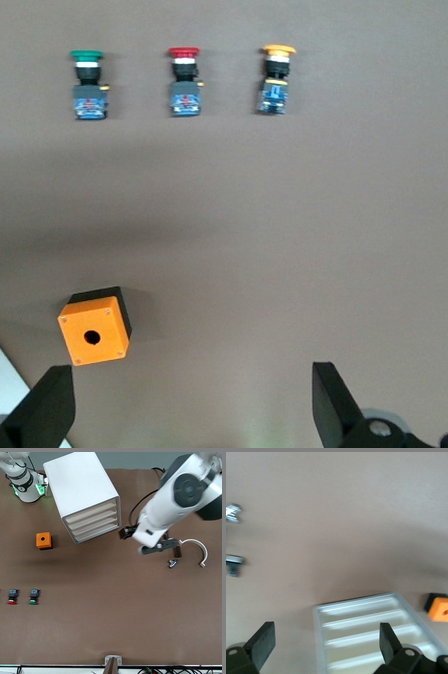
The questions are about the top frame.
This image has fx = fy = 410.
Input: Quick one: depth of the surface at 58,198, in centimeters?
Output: 53.6 centimeters
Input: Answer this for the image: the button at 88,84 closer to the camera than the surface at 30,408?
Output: no
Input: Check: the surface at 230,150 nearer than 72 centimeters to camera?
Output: yes
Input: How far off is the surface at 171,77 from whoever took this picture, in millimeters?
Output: 499 millimeters
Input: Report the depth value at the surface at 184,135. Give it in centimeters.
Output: 52.1 centimeters
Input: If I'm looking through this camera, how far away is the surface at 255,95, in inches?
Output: 20.1 inches
